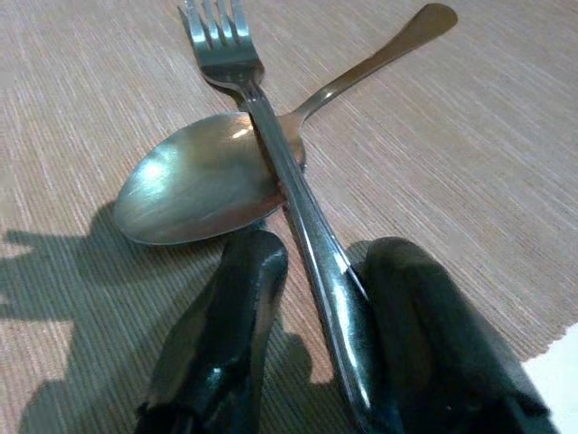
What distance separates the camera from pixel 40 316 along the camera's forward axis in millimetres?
96

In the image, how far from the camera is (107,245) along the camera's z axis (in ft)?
0.35

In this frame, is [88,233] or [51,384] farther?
[88,233]

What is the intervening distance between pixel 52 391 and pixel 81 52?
0.14 meters

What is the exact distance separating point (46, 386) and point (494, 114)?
173 mm

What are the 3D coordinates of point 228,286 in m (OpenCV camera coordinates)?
(-0.013, 0.014, 0.077)

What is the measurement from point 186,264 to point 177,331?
36 millimetres

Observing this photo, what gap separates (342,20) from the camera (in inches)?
7.02

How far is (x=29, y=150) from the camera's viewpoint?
0.410 ft

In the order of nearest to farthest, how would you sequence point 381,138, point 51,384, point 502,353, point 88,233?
point 502,353, point 51,384, point 88,233, point 381,138

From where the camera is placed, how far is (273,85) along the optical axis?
14.9 centimetres

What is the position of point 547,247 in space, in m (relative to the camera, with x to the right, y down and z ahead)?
(0.081, 0.010, 0.116)

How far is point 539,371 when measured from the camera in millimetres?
95

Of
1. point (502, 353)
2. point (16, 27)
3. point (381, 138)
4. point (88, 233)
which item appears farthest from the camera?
point (16, 27)

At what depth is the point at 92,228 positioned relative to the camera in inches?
4.35

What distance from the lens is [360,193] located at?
0.403ft

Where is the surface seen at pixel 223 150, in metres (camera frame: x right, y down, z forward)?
(-0.022, -0.021, 0.119)

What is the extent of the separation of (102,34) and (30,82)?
3.9 cm

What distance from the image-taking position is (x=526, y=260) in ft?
0.37

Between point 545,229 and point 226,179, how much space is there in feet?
0.34

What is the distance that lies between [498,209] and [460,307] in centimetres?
7.0

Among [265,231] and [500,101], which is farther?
[500,101]

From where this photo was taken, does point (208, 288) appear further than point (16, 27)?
No
